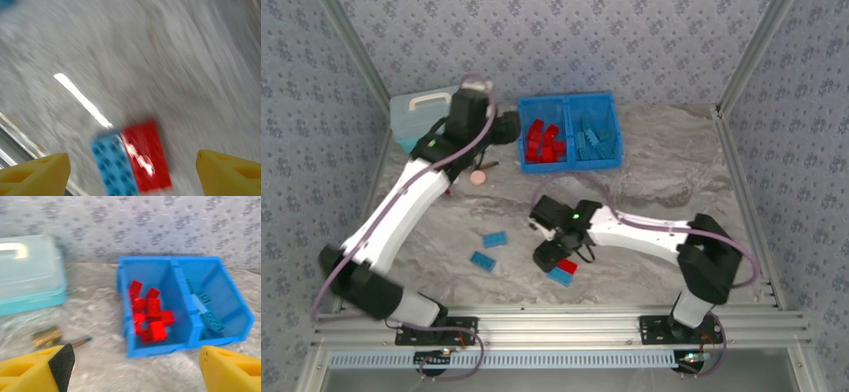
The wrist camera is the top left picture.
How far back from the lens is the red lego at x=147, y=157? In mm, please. 142
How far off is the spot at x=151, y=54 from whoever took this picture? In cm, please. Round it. 14
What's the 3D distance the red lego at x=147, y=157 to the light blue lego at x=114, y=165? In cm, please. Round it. 3
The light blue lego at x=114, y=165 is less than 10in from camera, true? yes
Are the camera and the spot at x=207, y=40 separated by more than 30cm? no
